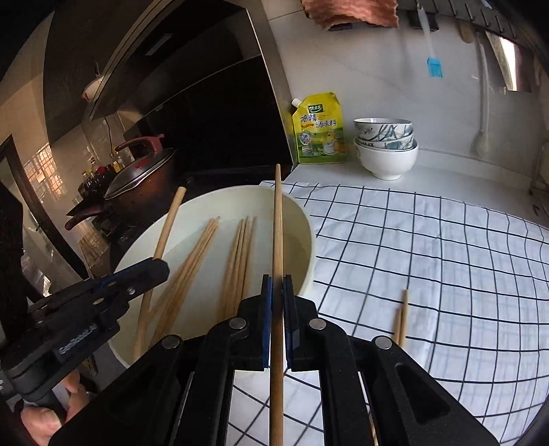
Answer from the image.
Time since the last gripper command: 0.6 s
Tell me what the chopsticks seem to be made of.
The chopsticks seem to be made of wood or bamboo.
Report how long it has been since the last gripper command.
It has been 0.6 s since the last gripper command.
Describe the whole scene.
A gripper with black jaws is reaching over a kitchen counter covered with a white cloth with a dark grid pattern. A large pale bowl or plate with several chopsticks lies ahead, with a few more chopsticks on the cloth to the right. In the background are stacked bowls, a yellow and green pouch, a lidded pot and a dark range hood.
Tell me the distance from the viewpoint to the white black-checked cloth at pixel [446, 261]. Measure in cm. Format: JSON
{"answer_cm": 21.1}
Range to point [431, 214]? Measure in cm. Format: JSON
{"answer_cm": 26.4}
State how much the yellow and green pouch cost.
I can't tell the pouch's price from this photo.
